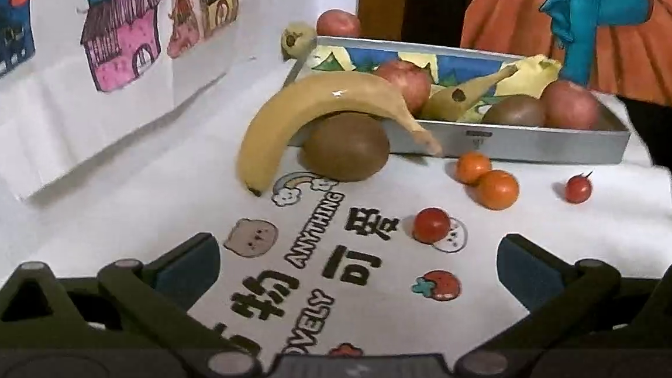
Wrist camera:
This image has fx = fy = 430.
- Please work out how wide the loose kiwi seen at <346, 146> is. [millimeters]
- Somewhere near 71 mm.
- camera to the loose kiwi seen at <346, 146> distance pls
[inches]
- That's 13.2 in.
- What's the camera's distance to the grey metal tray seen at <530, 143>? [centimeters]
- I'd say 37.8 cm.
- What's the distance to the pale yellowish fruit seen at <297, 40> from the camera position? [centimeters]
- Close to 58.6 cm.
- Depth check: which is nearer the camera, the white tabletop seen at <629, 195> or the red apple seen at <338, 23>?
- That's the white tabletop.
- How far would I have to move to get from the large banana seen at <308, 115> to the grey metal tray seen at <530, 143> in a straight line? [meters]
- Around 0.203 m, point to point.
